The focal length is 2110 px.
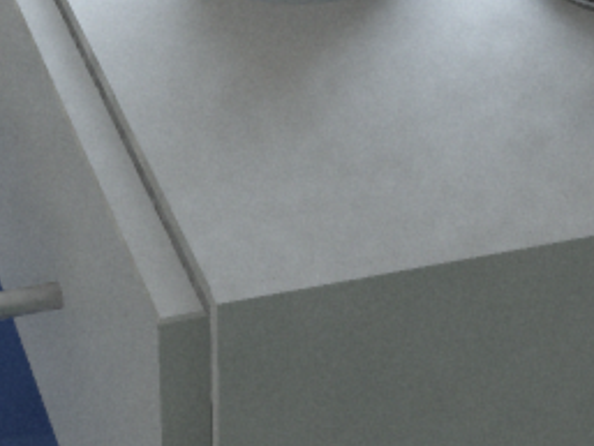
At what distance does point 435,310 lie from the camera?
0.478 meters

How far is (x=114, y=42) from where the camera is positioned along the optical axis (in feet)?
1.815

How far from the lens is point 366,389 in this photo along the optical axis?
48.4cm

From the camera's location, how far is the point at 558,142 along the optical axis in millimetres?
514

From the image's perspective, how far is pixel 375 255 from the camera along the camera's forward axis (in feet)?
1.555
